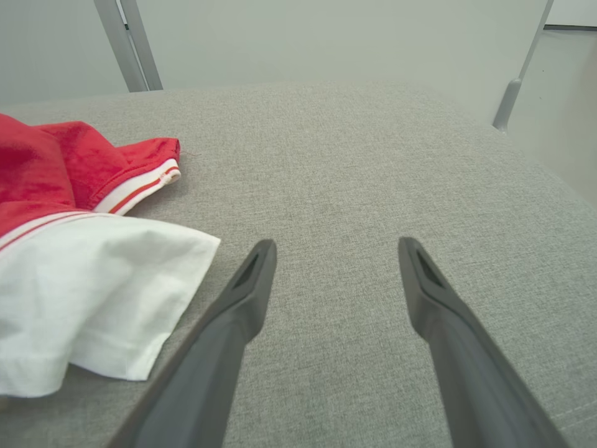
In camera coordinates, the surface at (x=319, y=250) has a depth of 8.1in.
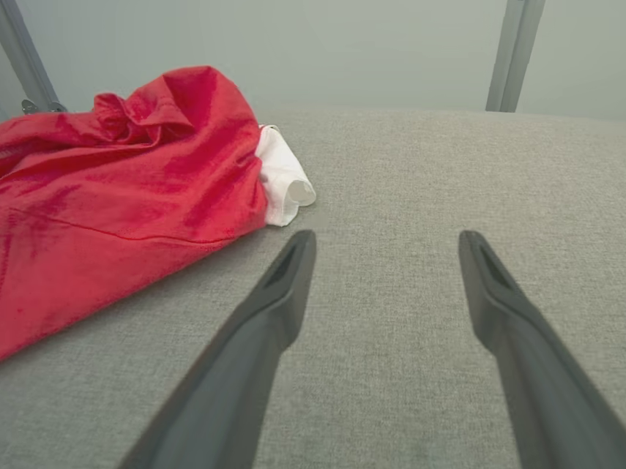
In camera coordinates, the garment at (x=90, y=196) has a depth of 8.7in.
